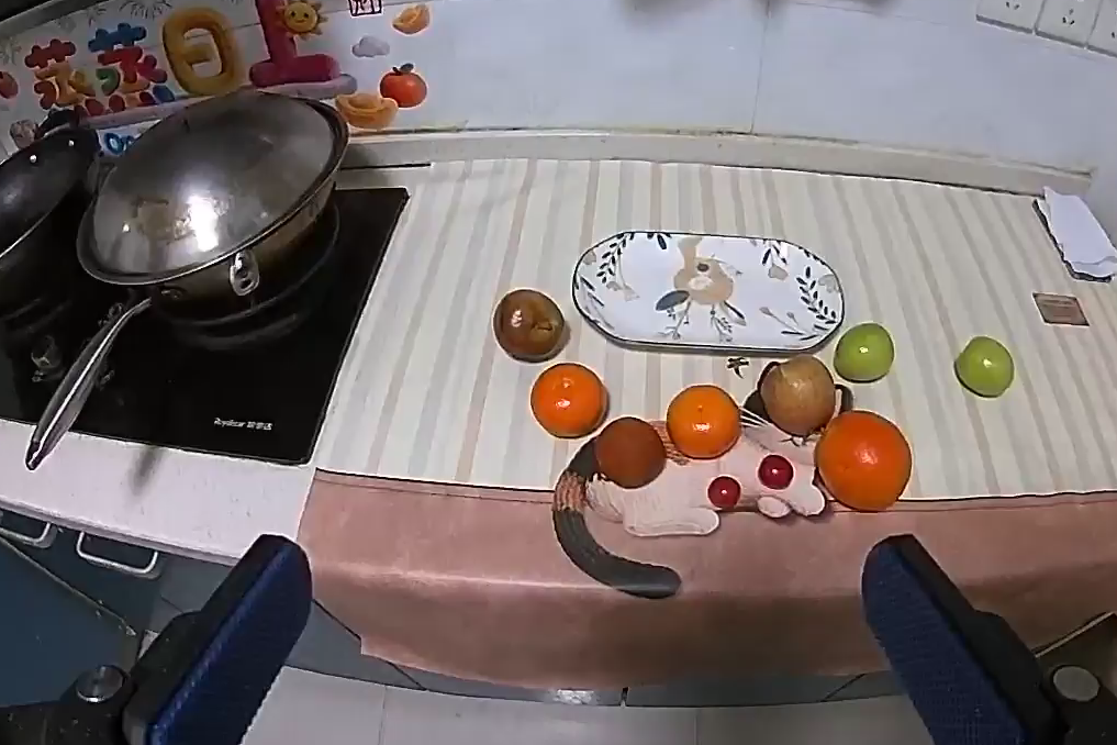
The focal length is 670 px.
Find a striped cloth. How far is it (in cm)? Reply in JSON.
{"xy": [941, 264], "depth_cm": 72.9}
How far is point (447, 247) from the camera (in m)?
0.763
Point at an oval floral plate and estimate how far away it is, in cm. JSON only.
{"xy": [648, 288], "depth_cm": 70.0}
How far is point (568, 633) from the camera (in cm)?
54.4
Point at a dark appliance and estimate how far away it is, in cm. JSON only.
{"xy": [246, 387], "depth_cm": 63.2}
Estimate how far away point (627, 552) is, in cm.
52.3
